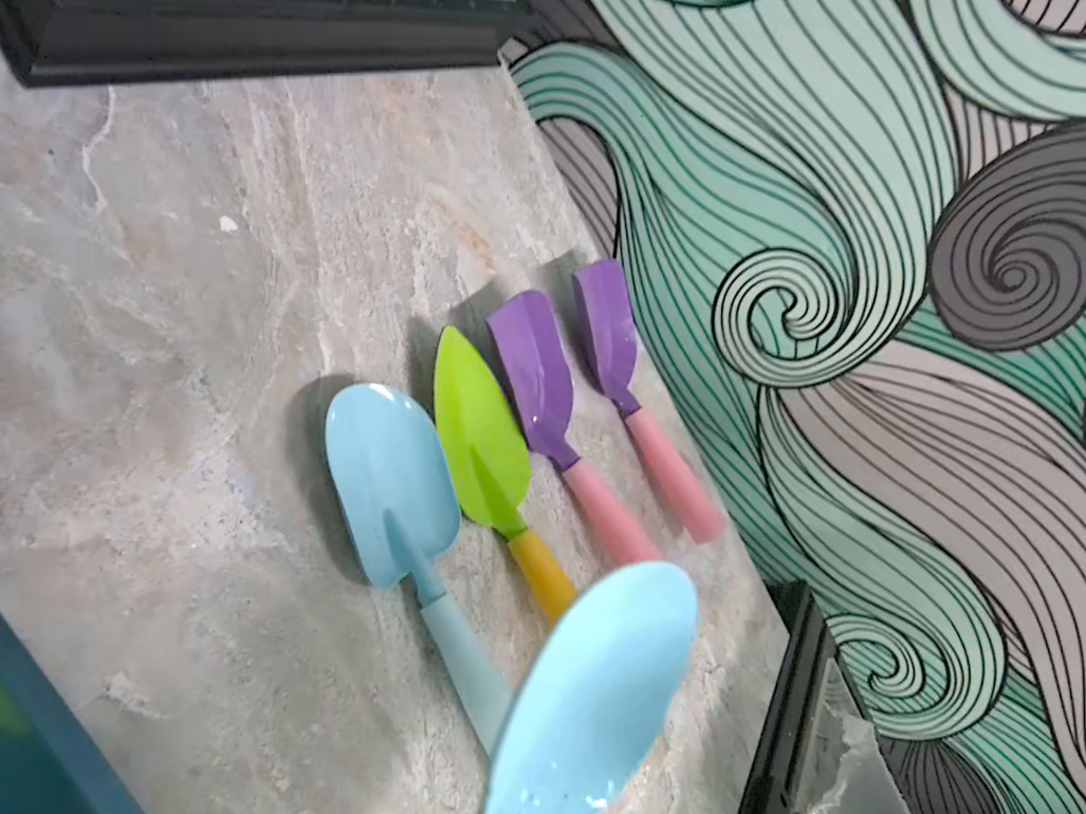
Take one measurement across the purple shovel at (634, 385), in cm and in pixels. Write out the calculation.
Physical size ≈ 19.9 cm
Edge pixels: (585, 266), (698, 541)
Size in pixels = √((698 − 585)² + (541 − 266)²) = 297 px
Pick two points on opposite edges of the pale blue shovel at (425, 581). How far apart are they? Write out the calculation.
Physical size ≈ 15.9 cm
Edge pixels: (361, 383), (472, 725)
Size in pixels = √((472 − 361)² + (725 − 383)²) = 360 px
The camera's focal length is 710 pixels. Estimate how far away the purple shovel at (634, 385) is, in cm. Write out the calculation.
Depth = focal length × physical size / size in pixels = 710 × 19.9 / 297 = 47.6 cm
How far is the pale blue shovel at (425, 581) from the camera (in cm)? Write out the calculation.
Depth = focal length × physical size / size in pixels = 710 × 15.9 / 360 = 31.4 cm
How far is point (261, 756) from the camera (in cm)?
26.2
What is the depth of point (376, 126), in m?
0.409
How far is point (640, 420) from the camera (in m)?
0.508
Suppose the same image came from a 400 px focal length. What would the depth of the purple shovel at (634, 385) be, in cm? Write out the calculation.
Depth = focal length × physical size / size in pixels = 400 × 19.9 / 297 = 26.8 cm
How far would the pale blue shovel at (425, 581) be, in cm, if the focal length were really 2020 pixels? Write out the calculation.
Depth = focal length × physical size / size in pixels = 2020 × 15.9 / 360 = 89.2 cm
